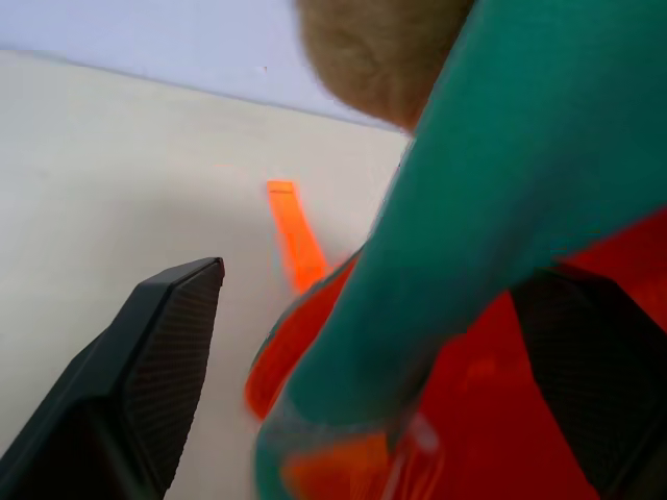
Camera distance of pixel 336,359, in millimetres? around 79 millimetres
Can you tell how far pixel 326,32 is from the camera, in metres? around 0.093 metres
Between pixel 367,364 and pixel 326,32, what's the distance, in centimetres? around 7.3 centimetres
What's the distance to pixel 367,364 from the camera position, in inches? around 3.1 inches
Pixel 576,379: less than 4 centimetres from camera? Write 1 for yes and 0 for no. 0
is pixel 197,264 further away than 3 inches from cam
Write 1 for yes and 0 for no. 1
